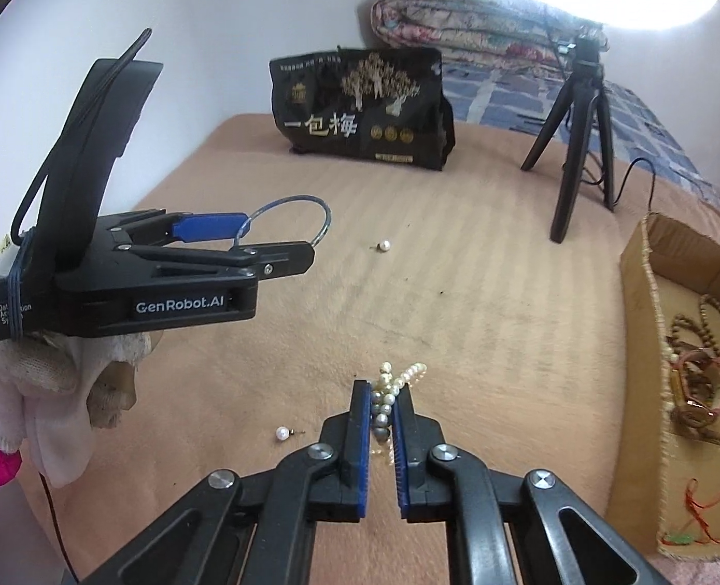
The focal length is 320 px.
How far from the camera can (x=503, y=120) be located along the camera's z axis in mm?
459

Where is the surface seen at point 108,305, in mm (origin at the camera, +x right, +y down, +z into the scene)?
(-84, 4, 82)

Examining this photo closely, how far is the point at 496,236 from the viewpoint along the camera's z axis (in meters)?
0.27

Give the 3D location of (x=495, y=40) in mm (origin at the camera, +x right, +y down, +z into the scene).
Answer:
(394, -766, 671)

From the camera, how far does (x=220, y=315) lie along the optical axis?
0.352 feet

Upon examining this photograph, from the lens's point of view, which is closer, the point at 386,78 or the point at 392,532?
the point at 392,532

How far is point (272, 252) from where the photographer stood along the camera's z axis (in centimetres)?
14.0

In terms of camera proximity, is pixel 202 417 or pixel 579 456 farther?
pixel 202 417

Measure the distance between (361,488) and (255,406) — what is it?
5.90 inches

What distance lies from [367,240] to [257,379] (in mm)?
149

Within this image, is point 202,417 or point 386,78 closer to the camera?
point 202,417

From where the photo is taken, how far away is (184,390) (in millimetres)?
209

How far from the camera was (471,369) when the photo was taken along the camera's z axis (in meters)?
0.19

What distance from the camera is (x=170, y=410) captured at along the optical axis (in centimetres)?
19.9

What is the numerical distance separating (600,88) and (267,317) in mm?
357

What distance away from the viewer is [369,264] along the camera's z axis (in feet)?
0.85

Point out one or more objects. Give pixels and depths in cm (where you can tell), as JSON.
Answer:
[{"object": "cardboard box", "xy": [637, 361], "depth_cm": 15.0}, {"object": "pearl bracelet", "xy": [396, 382]}]

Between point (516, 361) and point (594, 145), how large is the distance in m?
0.47
